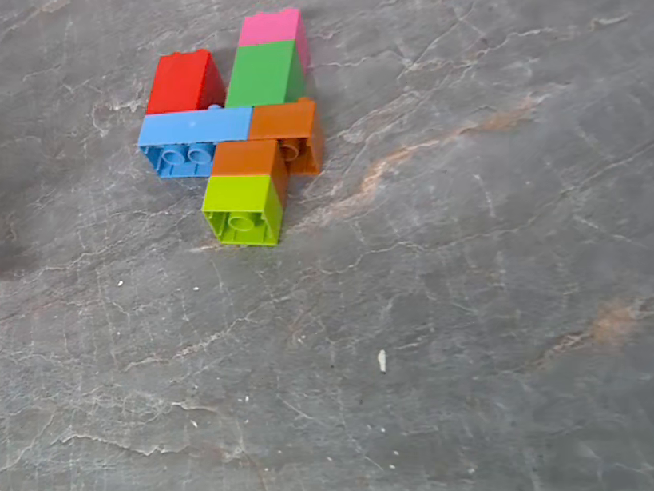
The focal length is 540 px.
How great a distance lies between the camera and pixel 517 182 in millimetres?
278

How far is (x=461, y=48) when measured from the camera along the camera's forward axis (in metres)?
0.32

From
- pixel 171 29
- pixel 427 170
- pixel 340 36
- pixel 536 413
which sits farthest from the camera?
pixel 171 29

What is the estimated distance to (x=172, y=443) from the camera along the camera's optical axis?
24.3 centimetres

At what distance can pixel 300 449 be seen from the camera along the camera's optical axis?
237 millimetres

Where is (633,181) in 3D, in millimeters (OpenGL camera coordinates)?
(121, 23, -271)

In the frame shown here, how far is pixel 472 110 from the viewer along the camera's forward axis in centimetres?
29.8

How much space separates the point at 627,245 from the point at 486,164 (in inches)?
2.48

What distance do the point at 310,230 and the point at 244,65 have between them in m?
0.09

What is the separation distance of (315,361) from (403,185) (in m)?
0.09

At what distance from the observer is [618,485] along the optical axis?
222 mm

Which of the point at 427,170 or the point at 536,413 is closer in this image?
the point at 536,413

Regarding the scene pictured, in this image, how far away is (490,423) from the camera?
0.771 feet

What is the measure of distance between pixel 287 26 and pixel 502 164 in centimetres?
12.5

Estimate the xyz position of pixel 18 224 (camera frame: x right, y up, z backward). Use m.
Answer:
(-0.200, 0.014, -0.313)

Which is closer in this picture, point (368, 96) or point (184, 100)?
point (184, 100)

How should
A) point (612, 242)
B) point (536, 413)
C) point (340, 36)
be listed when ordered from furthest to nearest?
point (340, 36) > point (612, 242) > point (536, 413)

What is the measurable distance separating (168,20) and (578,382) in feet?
1.01

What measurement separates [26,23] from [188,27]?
152 millimetres

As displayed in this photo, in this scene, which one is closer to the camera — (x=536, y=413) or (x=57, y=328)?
(x=536, y=413)

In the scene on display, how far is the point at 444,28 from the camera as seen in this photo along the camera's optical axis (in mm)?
323

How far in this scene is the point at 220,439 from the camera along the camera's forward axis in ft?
0.79

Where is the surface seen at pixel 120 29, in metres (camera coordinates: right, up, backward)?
(-0.149, 0.145, -0.371)
